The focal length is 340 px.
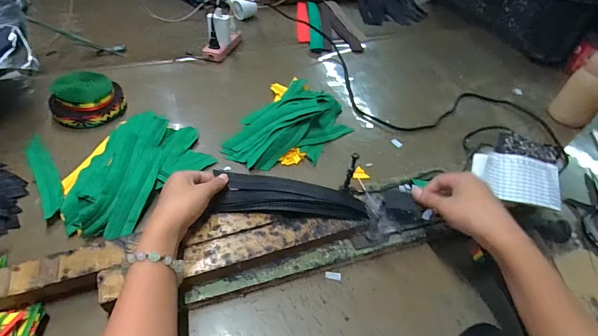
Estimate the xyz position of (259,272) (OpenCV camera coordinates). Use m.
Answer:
(-0.046, 0.124, 0.407)

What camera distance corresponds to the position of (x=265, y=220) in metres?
0.425

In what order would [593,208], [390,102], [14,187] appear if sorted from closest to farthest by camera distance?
[14,187] < [593,208] < [390,102]

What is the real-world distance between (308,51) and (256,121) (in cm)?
34.2

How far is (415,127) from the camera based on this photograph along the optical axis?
25.48 inches

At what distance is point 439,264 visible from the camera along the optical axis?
17.63 inches

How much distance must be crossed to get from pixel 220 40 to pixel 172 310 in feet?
2.039

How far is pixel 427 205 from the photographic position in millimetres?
419

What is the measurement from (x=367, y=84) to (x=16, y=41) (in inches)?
24.84

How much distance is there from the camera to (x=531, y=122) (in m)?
0.683

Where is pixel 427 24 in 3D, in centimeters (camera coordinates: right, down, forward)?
(39.2, -43.9, 103.1)

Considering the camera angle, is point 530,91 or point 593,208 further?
point 530,91

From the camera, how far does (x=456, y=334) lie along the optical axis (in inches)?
15.32

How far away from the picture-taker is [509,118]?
27.06 inches

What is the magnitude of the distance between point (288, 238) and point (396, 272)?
0.489ft

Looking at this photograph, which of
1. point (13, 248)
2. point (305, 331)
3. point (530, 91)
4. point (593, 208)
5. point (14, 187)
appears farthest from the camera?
point (530, 91)

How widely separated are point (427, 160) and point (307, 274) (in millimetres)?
299

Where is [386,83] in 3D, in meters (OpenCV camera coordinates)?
(0.198, -0.192, 0.768)

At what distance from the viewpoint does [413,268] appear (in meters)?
0.444

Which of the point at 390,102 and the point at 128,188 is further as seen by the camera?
the point at 390,102

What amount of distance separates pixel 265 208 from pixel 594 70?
683mm

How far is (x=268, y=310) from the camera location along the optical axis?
15.53 inches

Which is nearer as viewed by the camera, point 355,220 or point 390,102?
point 355,220
